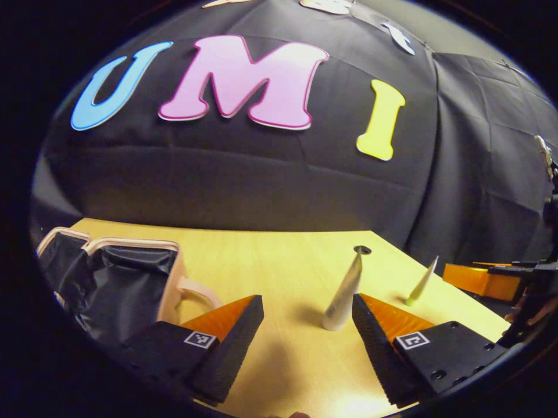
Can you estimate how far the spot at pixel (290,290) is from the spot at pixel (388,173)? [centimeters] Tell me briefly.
About 47.8 cm.
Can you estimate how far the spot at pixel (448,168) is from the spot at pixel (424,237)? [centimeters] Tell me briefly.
About 35.4 cm.
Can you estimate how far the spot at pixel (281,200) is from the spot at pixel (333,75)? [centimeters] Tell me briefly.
About 41.0 cm.
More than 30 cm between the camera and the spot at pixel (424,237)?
yes
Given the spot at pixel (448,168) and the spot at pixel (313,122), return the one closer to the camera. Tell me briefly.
The spot at pixel (313,122) is in front.
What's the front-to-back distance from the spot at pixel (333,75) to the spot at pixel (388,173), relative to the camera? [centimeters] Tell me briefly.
Around 15.3 cm deeper.
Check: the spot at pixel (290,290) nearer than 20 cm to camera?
no
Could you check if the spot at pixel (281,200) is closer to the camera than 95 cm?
yes
